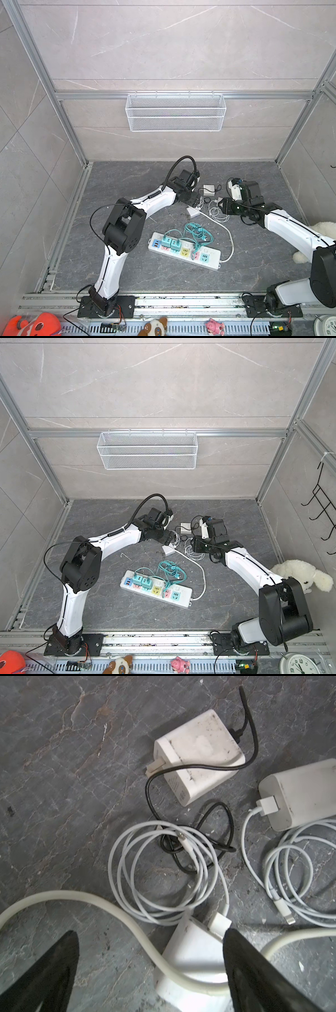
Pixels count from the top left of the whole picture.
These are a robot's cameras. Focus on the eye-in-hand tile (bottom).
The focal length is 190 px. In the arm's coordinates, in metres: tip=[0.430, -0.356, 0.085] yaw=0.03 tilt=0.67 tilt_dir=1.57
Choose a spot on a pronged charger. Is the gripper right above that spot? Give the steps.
Pronged charger: at (306, 800)
Where the gripper would land: (148, 918)
Offset right in the picture ≈ 0.129 m
Offset up in the picture ≈ 0.087 m
Picture right, in the arm's axes = (cos(yaw), sin(yaw)) = (cos(0.03), sin(0.03)) = (1.000, 0.030)
Picture up, in the arm's axes = (-sin(yaw), cos(yaw)) = (-0.030, 1.000)
Move = offset right × picture right + offset up × picture up = 0.129 × (1.000, 0.030) + 0.087 × (-0.030, 1.000) = (0.126, 0.091) m
Goal = tip + move = (0.430, -0.356) + (0.126, 0.091) = (0.556, -0.265) m
Length of the move = √(0.126² + 0.091²) = 0.155 m
Lined up (within 0.02 m)? 0.155 ≥ 0.02, so no
